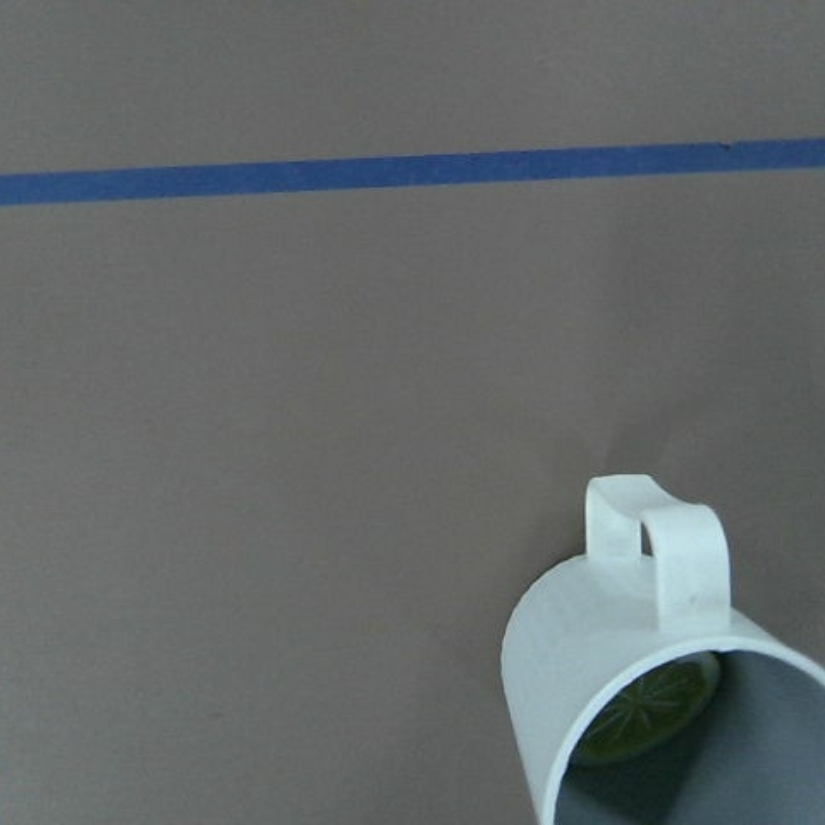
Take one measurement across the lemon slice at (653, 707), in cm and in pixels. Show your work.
True span ≈ 5.9 cm
Opposite edges: (578, 764), (717, 660)
Span in pixels = √((717 − 578)² + (764 − 660)²) = 174 px
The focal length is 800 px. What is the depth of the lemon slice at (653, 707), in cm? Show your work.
Distance from the camera = focal length × true span ÷ span in pixels = 800 × 5.9 ÷ 174 = 27.1 cm
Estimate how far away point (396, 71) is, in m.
0.263
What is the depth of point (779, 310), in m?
0.275
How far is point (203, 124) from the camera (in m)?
0.262
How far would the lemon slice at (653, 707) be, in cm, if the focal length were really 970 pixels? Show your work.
Distance from the camera = focal length × true span ÷ span in pixels = 970 × 5.9 ÷ 174 = 32.9 cm
